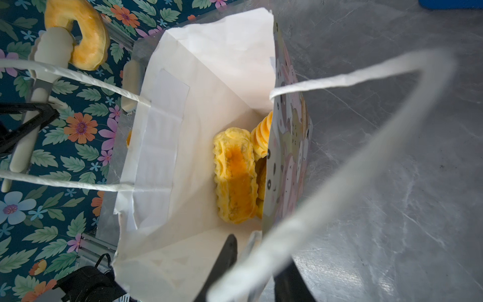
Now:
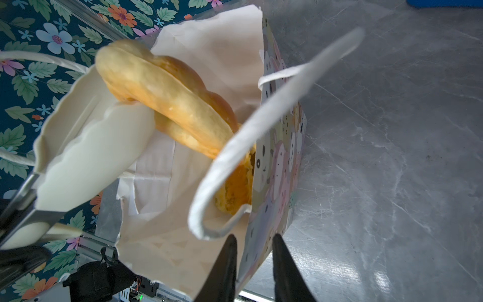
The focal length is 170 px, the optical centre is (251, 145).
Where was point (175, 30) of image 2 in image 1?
[178, 34]
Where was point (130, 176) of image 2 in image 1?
[129, 189]
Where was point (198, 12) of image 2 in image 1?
[201, 12]
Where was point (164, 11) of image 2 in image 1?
[167, 11]
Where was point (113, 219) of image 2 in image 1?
[114, 222]
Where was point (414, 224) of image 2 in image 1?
[427, 237]
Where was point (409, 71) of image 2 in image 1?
[421, 76]
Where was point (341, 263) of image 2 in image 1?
[349, 275]
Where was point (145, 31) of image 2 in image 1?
[148, 31]
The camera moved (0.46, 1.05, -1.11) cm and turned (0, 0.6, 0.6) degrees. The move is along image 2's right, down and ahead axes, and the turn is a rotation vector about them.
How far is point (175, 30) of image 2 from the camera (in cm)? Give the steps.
In image 1: (178, 34)
Lens distortion: small, but non-square pixels can throw off triangulation
Depth by eye ≈ 16.8 cm
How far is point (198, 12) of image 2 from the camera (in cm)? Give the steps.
In image 1: (201, 12)
Lens distortion: small, but non-square pixels can throw off triangulation
Depth by eye ≈ 58.8 cm
